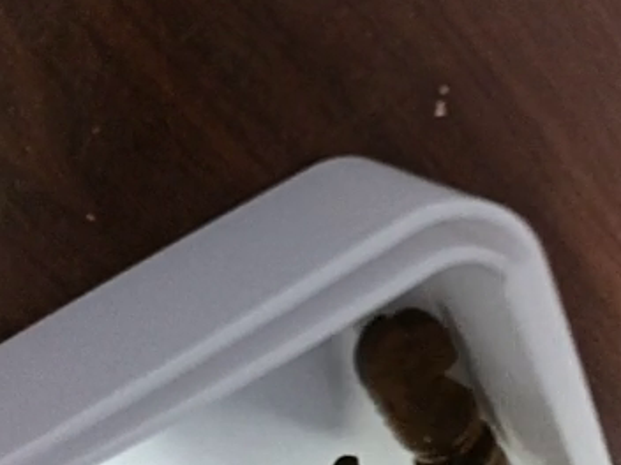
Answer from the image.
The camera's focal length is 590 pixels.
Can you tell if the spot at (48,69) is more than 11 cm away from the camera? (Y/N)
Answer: N
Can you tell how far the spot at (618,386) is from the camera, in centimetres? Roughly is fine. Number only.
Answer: 13
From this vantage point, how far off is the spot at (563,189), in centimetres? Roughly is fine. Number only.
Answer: 11
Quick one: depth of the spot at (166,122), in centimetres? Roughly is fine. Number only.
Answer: 9
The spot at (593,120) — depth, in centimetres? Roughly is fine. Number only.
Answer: 11
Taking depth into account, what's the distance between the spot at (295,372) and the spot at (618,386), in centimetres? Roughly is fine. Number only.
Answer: 8
